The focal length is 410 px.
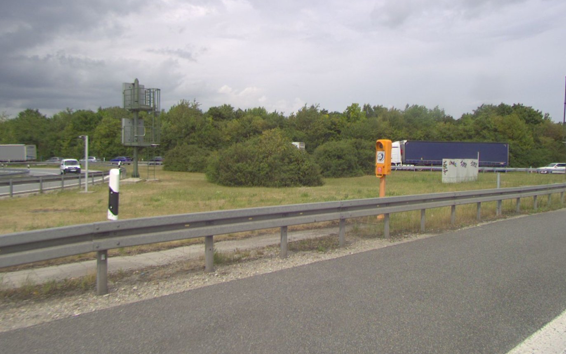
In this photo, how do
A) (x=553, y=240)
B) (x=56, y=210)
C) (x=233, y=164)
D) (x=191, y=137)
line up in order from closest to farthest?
(x=553, y=240), (x=56, y=210), (x=233, y=164), (x=191, y=137)

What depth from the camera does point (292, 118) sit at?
232 feet

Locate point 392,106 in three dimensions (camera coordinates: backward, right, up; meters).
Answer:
(-68.53, 18.30, 11.47)

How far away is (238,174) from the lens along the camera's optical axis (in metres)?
23.8

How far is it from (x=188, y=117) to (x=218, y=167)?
53.0 m

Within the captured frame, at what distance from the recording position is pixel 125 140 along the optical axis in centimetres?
2640

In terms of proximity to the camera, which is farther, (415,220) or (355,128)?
(355,128)

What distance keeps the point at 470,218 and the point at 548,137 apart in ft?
213

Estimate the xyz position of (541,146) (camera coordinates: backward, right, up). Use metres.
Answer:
(-63.81, 40.13, 4.64)

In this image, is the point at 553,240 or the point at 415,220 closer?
the point at 553,240

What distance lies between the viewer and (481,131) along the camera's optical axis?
64.2 metres

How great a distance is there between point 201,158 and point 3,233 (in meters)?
41.3

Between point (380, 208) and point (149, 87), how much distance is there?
21.5m

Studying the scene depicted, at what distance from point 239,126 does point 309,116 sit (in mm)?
13303

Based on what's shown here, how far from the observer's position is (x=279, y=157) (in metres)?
25.2

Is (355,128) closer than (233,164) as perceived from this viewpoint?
No

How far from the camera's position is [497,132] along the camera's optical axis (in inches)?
2517

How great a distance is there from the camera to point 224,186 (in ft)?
72.2

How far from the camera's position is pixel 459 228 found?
901 cm

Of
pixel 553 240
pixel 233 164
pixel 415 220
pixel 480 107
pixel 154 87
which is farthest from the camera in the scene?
pixel 480 107

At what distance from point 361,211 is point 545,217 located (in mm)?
6292

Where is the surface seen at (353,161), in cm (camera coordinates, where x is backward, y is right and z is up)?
(-3835, 658, 141)

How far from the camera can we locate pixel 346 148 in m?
38.5
